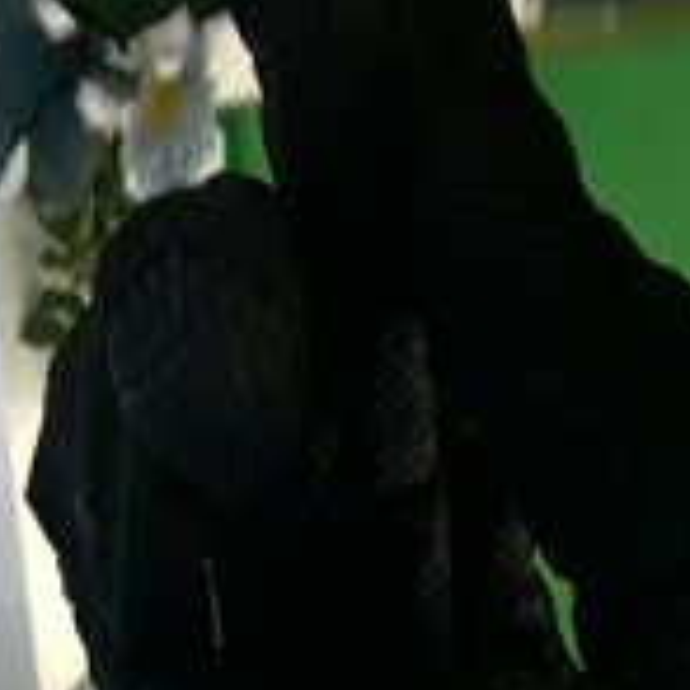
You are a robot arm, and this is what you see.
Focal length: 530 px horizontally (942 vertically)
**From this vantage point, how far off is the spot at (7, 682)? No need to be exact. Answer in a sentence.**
The spot at (7, 682) sits about 2.8 m away.

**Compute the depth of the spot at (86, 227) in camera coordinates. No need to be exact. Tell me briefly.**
2.7 m, roughly.

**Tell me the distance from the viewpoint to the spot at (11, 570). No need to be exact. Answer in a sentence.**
Its depth is about 2.7 m.

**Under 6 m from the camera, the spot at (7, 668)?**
yep

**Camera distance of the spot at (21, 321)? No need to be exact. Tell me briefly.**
About 2.6 m.

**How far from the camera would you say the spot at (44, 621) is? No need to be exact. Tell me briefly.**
Somewhere near 2.8 m.

